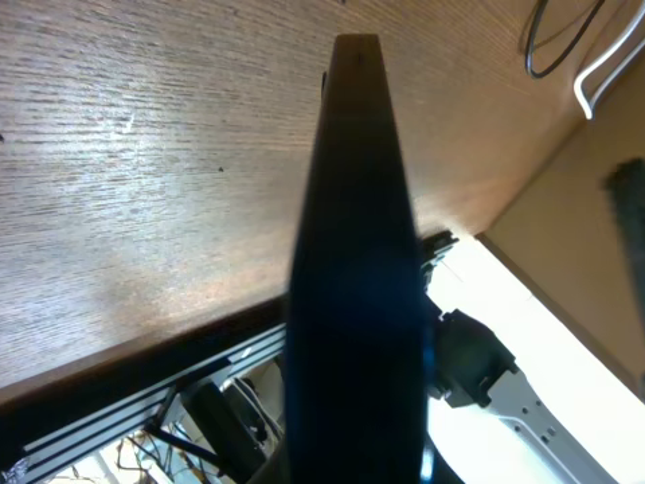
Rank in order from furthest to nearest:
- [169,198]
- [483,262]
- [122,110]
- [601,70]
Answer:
[483,262]
[601,70]
[169,198]
[122,110]

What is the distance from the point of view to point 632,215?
16.1 cm

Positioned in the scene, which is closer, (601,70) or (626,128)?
(601,70)

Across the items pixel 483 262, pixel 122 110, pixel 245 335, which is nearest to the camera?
pixel 122 110

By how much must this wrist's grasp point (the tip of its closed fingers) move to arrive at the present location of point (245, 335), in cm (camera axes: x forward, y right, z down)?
(22.2, -6.2, 3.3)

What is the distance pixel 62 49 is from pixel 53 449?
0.206m

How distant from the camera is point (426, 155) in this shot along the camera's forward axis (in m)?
0.347

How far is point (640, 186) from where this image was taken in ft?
0.514

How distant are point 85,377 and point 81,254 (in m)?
0.098

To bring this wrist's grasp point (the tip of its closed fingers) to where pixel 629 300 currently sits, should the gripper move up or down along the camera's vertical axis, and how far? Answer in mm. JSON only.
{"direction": "down", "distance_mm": 78}

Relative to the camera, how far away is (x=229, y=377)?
331 millimetres

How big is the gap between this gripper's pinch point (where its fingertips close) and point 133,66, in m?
0.113

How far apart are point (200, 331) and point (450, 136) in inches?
9.55

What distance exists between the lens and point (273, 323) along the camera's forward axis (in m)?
0.341

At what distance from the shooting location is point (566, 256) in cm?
85.2

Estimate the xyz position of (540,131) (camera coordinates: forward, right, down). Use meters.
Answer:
(0.571, 0.298, -0.151)

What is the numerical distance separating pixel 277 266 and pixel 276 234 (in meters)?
0.043

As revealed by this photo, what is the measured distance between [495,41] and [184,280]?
0.244m

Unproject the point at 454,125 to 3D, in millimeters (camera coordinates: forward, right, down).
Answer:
(341, 106, -93)

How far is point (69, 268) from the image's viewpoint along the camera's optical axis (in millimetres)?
177

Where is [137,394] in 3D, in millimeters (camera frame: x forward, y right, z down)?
(255, -104, 86)

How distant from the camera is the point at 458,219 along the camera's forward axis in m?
0.629

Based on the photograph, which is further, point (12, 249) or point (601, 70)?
point (601, 70)

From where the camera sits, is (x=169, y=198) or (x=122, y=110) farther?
(x=169, y=198)

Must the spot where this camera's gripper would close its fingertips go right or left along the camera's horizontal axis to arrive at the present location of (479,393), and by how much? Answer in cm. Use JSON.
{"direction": "right", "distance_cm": 14.5}

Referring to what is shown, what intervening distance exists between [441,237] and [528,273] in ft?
1.338

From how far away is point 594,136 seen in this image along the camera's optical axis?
794mm
